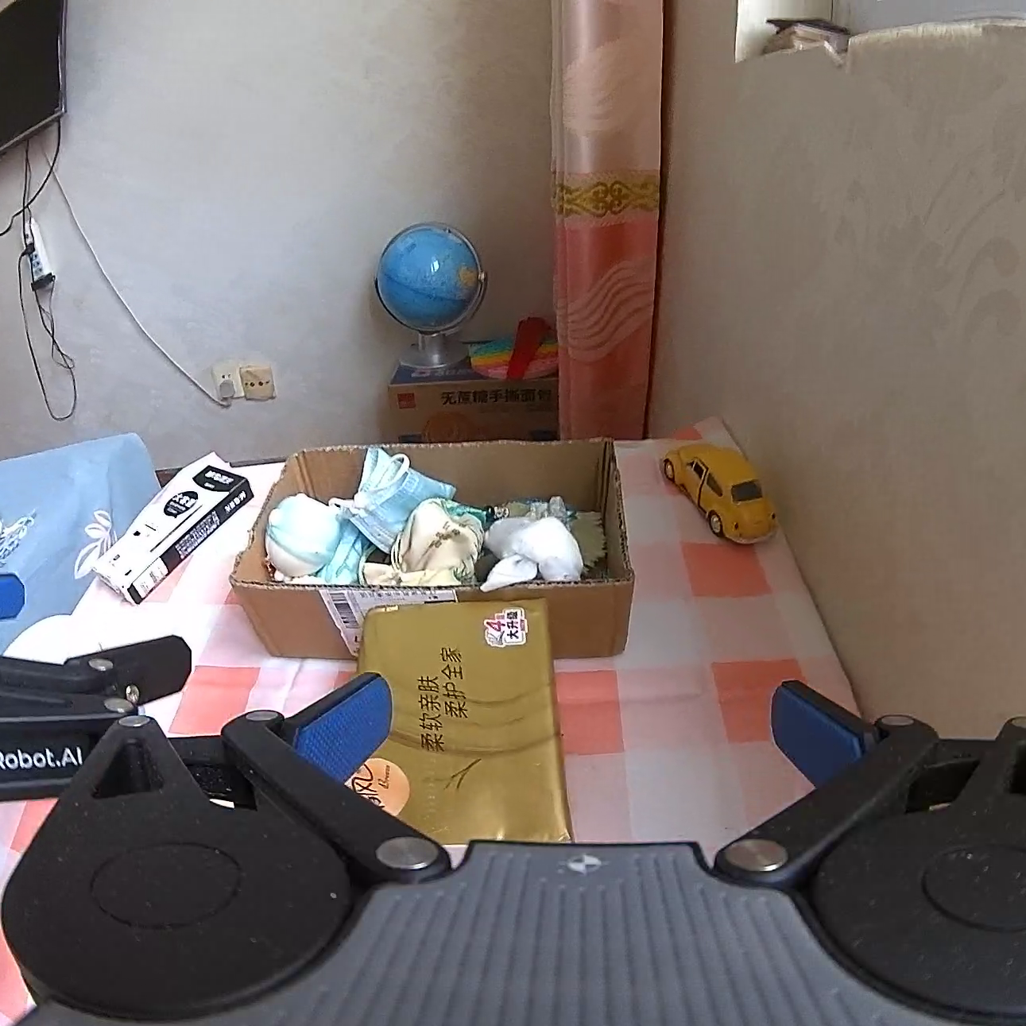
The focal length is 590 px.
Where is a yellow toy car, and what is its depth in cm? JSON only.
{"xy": [712, 475], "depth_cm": 42.9}
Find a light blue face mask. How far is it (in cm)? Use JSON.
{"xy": [389, 489], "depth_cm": 32.7}
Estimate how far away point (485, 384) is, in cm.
105.2
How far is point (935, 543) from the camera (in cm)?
24.9
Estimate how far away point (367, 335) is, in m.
1.199
